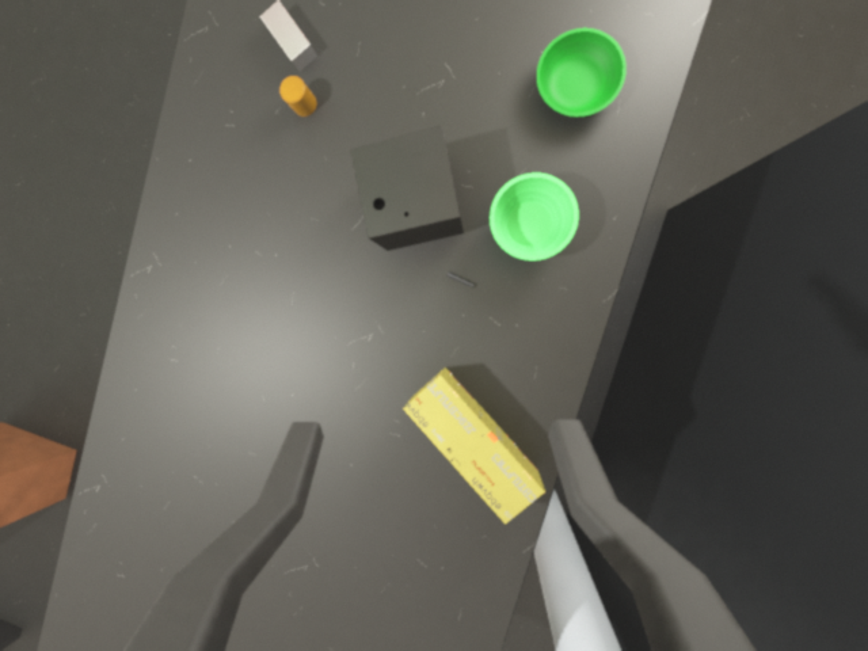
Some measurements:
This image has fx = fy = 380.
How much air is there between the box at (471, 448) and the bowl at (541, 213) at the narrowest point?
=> 136 millimeters.
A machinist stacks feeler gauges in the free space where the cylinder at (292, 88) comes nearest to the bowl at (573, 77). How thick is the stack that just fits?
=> 240 millimeters.
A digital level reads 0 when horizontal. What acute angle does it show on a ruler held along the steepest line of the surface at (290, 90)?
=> 0°.
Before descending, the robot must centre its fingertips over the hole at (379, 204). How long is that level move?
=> 160 millimeters.
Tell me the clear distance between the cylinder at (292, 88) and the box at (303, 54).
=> 23 millimeters.
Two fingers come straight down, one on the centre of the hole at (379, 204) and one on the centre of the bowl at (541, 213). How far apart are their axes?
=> 144 millimeters.
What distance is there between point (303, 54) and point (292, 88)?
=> 48 millimeters.
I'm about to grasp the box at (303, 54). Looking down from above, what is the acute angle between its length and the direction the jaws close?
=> 55°.
